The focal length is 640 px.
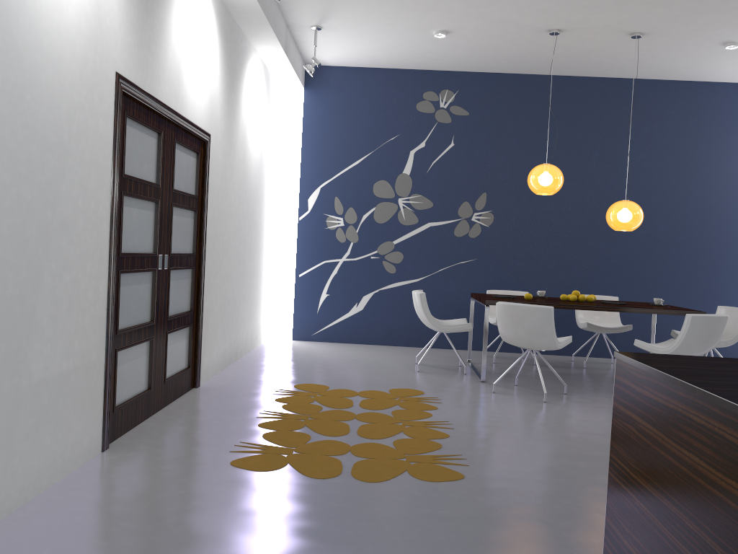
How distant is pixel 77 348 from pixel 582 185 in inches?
257

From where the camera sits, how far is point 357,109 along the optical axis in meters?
8.07

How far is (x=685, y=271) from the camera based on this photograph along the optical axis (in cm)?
799

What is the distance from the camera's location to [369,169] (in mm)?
8089

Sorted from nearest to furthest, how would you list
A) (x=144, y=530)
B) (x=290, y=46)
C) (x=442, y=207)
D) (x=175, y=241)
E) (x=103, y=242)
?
(x=144, y=530) < (x=103, y=242) < (x=175, y=241) < (x=290, y=46) < (x=442, y=207)

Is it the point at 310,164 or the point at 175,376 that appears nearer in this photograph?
the point at 175,376

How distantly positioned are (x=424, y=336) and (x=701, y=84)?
4.63 m

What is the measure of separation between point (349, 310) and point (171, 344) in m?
3.72

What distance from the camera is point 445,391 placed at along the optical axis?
5.56m

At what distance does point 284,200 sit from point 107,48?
203 inches

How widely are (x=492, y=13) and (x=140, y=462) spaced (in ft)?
16.5

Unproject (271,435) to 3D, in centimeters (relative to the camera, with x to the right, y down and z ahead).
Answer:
(-61, 98, 397)

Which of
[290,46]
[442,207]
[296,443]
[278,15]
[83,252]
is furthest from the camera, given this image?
[442,207]

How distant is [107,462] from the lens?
3.33 metres

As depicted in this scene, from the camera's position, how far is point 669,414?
1.83m

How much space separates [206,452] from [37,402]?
103 centimetres

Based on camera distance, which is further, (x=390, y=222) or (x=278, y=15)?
(x=390, y=222)

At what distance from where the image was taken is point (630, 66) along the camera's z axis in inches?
293

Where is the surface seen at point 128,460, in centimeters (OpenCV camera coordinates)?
(-127, 97, 338)

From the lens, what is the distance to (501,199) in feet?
26.4

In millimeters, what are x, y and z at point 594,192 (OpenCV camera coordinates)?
(2819, -1060, 7999)

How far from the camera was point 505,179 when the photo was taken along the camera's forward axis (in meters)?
8.03
